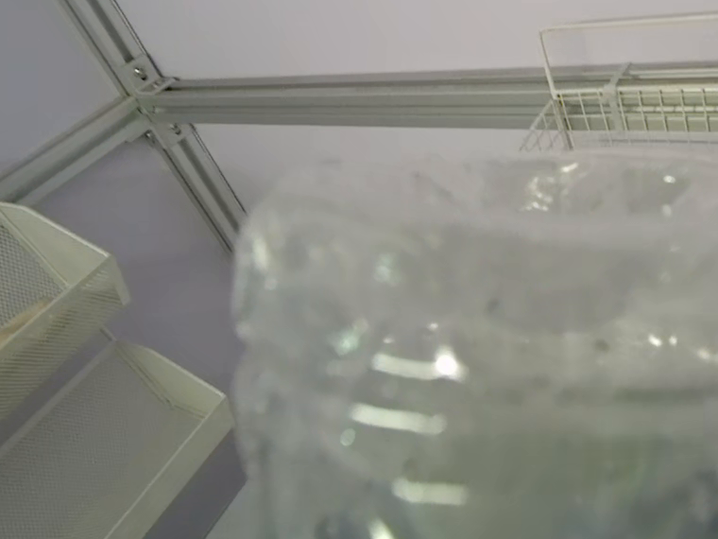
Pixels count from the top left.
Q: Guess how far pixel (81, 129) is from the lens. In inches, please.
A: About 27.6 inches
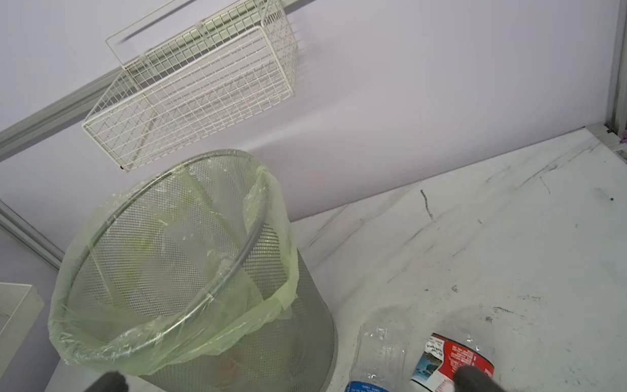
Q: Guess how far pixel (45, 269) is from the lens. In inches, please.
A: About 31.3 inches
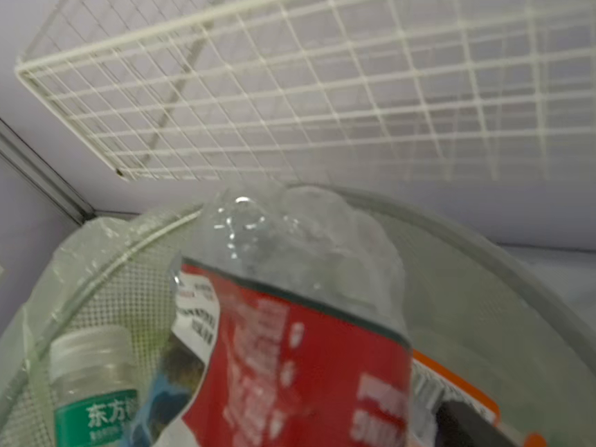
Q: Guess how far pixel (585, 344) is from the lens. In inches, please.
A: About 6.2 inches
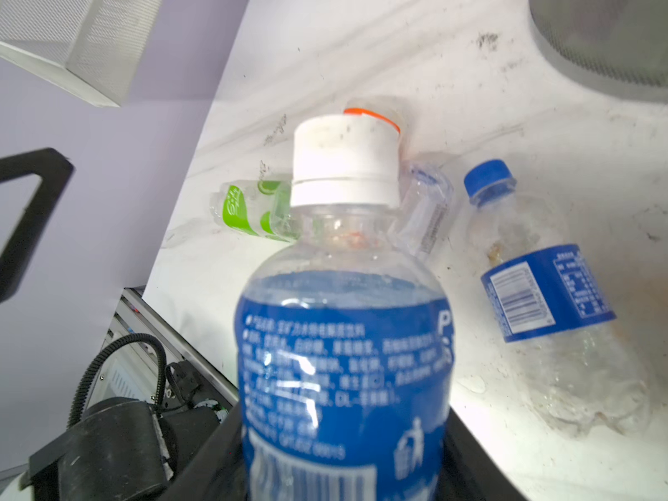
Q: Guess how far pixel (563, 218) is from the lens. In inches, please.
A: About 7.9 inches
